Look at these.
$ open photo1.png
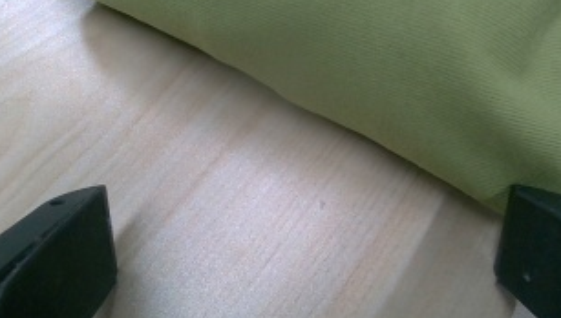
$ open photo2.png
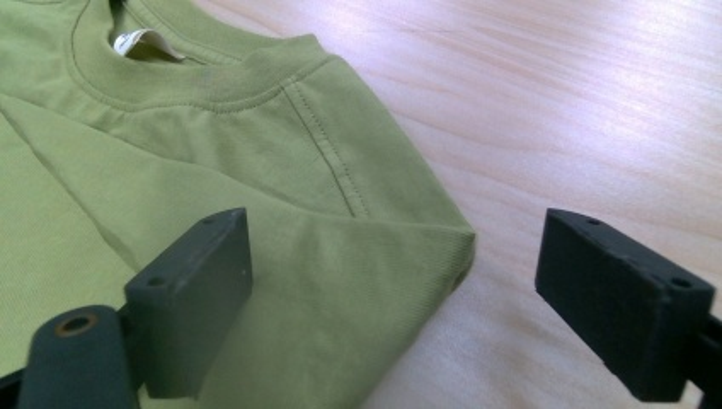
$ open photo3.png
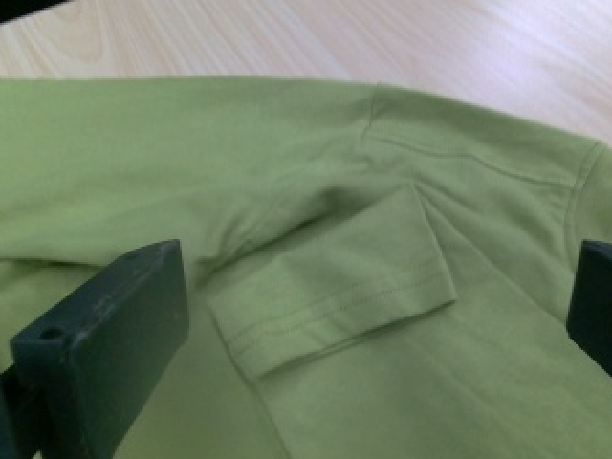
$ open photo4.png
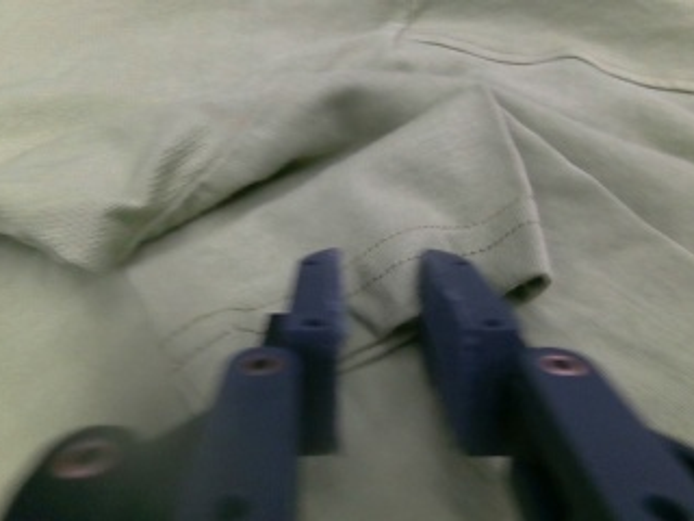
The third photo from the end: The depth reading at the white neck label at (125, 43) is 16.8 centimeters.
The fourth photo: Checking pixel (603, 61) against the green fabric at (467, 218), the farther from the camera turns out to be pixel (603, 61).
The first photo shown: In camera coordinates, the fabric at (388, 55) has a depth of 8.4 centimeters.
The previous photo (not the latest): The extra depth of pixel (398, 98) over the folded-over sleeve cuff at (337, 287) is 4.6 centimeters.
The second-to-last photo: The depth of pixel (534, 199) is 20.3 centimeters.
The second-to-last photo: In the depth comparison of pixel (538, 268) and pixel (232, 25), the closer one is pixel (538, 268).
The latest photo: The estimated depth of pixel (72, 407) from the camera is 10.9 centimeters.
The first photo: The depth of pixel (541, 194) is 7.9 centimeters.
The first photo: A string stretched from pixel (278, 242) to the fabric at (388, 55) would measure 5.1 centimeters.
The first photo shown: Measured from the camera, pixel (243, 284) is 9.4 centimeters away.
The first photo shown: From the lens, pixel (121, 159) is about 10.9 centimeters away.
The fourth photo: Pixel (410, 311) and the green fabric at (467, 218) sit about 2.3 centimeters from each other.
